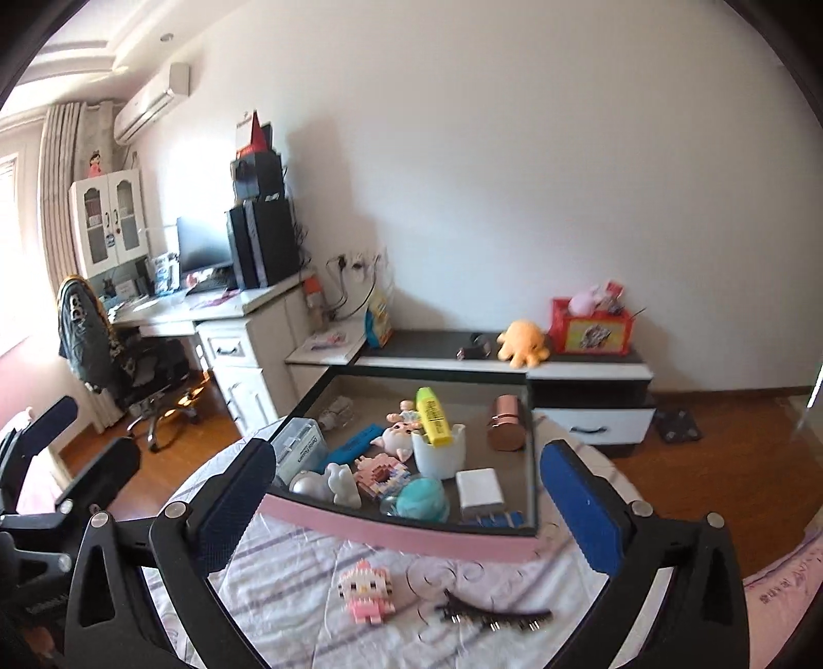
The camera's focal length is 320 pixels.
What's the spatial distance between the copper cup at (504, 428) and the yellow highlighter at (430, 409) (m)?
Around 0.085 meters.
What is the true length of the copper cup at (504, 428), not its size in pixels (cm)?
Around 6.7 centimeters.
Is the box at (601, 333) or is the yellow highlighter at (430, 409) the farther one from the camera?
The box.
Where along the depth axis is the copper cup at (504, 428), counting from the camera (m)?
Around 0.331 meters.
